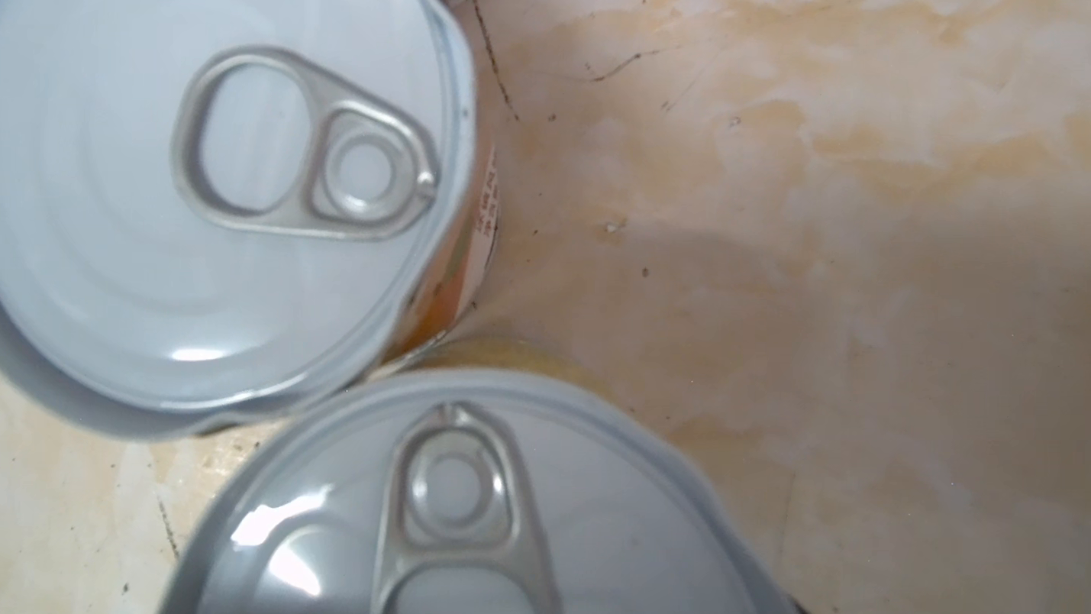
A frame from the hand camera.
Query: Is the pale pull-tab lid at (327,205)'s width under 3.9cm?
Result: yes
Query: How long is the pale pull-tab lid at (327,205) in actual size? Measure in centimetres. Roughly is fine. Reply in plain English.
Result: The longest visible dimension of the pale pull-tab lid at (327,205) is 3cm.
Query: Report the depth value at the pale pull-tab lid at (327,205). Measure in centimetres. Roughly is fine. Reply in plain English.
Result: Along the camera's viewing axis, the pale pull-tab lid at (327,205) is 6cm out.
